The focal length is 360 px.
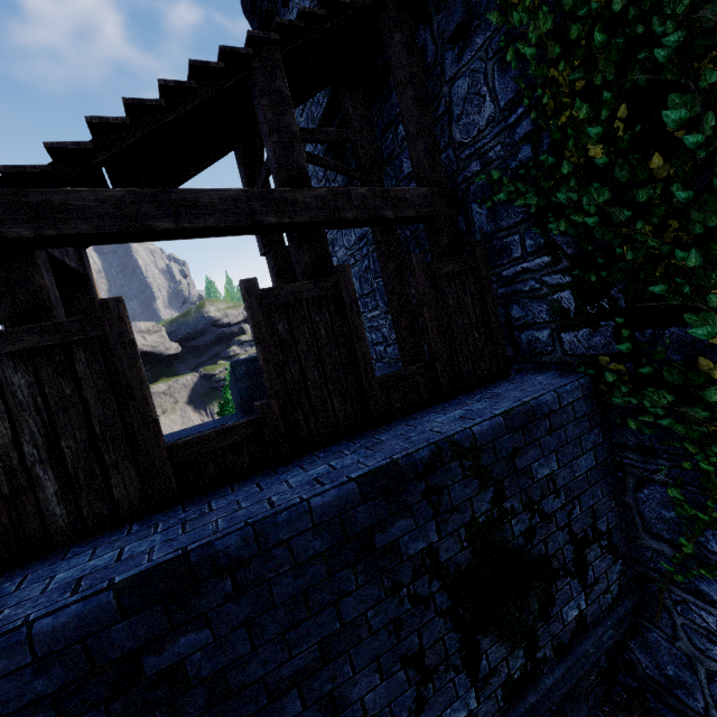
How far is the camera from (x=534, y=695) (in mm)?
3219

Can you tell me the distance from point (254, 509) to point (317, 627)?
893 millimetres

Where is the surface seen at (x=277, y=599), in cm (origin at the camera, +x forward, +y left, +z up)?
(231, 52, -155)

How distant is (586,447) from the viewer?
12.2ft

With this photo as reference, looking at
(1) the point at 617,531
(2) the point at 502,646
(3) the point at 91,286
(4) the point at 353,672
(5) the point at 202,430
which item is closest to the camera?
(4) the point at 353,672

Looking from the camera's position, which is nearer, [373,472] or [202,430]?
[373,472]

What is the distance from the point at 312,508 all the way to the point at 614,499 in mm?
3480

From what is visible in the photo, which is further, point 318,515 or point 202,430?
point 202,430

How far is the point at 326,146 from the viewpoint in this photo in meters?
7.81

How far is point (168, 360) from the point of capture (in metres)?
74.6

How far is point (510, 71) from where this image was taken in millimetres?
3920

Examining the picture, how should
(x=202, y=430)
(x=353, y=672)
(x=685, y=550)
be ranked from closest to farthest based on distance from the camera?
(x=353, y=672)
(x=685, y=550)
(x=202, y=430)

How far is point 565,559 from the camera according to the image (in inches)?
139

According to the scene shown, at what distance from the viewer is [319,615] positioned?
2.43 meters

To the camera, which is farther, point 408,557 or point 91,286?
point 91,286

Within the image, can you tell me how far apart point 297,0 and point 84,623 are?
11554 mm

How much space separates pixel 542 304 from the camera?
168 inches

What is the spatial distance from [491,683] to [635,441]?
265 centimetres

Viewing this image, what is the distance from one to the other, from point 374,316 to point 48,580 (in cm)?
730

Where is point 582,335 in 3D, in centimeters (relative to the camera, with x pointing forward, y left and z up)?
(392, -245, 25)

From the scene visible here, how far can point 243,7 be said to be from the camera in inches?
398

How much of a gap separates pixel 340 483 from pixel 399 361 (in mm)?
5675

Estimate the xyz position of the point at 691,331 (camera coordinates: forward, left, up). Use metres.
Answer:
(2.83, -2.63, 0.22)
